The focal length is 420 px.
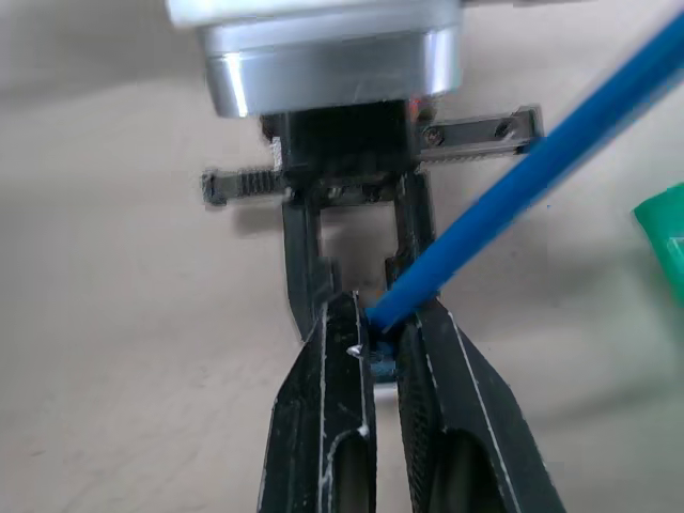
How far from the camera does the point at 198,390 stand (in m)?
0.132

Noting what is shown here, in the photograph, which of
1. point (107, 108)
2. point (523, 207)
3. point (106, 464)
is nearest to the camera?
point (523, 207)

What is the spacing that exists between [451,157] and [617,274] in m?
0.068

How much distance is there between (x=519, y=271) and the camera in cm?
13.8

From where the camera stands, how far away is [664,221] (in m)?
0.137

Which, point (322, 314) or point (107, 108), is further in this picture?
point (107, 108)

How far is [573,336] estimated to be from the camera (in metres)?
0.131

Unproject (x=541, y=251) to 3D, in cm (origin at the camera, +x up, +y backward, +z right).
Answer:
(0.2, -13.9, 6.8)

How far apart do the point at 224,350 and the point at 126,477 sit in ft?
0.154

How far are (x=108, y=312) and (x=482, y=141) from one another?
5.23 inches

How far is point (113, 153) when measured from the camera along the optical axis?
0.522ft

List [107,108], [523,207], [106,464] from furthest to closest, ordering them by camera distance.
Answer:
[107,108] > [106,464] > [523,207]

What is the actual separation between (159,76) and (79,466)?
0.145 metres

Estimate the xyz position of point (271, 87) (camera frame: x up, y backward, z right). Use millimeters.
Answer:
(32, -78, -12)

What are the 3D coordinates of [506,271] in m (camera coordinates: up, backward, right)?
(-0.005, -0.138, 0.055)

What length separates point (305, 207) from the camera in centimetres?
12.5

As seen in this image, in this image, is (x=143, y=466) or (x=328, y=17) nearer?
(x=328, y=17)

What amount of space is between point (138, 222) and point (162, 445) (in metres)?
0.076

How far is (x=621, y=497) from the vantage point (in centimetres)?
11.4

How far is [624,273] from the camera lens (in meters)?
0.136

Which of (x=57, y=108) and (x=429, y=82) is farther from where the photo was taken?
(x=57, y=108)

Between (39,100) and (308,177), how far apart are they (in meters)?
0.132

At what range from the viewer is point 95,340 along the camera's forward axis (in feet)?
0.454
